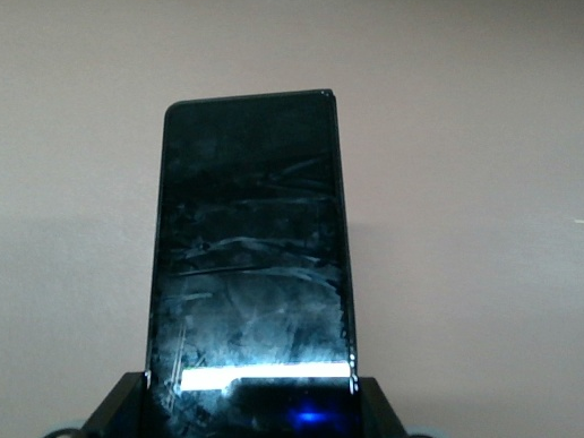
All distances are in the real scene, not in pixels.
range the spot at pixel x=169, y=396 to the spot at pixel x=152, y=245: 0.19 meters
lens-to-spot at pixel x=429, y=137 distance: 0.36 meters
d(the spot at pixel x=126, y=88, the spot at pixel x=392, y=40): 0.22 meters
the spot at pixel x=126, y=88 behind the spot at pixel x=349, y=437 (depth): 0.20 meters
range the spot at pixel x=349, y=437 to the spot at pixel x=429, y=137: 0.27 meters
